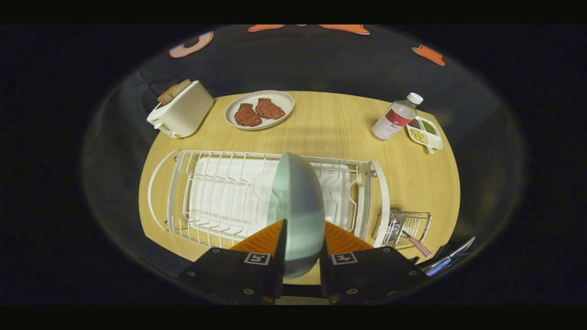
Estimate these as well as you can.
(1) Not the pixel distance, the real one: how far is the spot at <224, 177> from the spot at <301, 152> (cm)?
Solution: 19.4 centimeters
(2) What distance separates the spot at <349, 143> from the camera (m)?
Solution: 0.343 meters
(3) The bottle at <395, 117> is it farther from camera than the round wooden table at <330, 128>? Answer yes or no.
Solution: no
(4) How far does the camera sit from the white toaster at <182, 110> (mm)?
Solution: 282 millimeters
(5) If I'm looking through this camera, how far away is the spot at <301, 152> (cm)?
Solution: 33.7 centimeters
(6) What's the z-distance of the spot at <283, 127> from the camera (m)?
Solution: 0.362 meters
